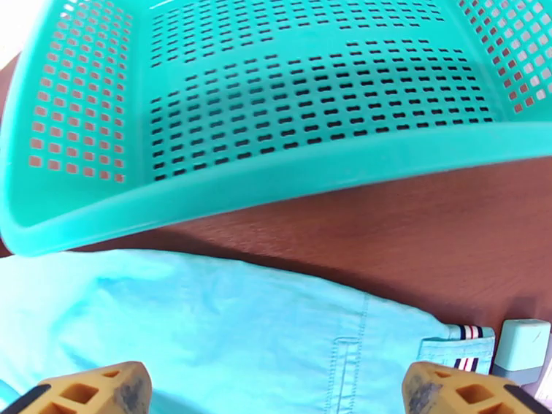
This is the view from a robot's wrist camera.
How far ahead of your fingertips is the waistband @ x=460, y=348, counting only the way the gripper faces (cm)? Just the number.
4.7
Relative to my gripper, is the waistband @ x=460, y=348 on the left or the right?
right
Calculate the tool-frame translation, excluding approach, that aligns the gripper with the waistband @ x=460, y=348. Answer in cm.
right by 10.8 and down by 5.8
